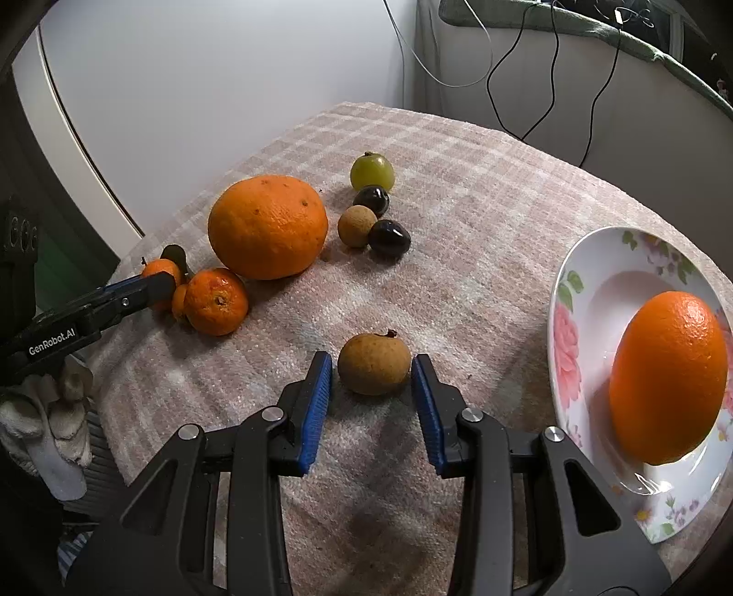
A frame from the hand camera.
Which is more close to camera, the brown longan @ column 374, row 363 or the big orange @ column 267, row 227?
brown longan
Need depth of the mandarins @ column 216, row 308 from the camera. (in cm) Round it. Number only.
14
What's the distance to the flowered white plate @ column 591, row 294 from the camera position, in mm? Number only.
114
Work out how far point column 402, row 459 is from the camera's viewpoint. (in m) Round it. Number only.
0.10
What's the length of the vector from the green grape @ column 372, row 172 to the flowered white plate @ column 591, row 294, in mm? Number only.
166
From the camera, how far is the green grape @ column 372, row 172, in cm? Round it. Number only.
20
